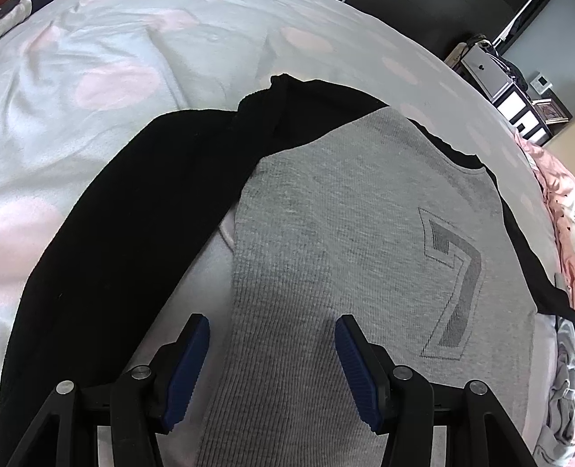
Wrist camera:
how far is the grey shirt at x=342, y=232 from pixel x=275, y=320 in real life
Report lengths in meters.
About 0.062 m, straight-line.
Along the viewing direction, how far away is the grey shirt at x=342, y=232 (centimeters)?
Roughly 14.9 cm from the viewpoint.
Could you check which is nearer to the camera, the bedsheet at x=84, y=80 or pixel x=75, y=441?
Should be pixel x=75, y=441.
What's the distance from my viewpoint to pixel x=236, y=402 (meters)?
Approximately 0.096 m.
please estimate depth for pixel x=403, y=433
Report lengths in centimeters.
Pixel x=403, y=433 sits about 4.6 cm away.
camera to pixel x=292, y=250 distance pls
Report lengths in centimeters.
Roughly 13.1 cm.
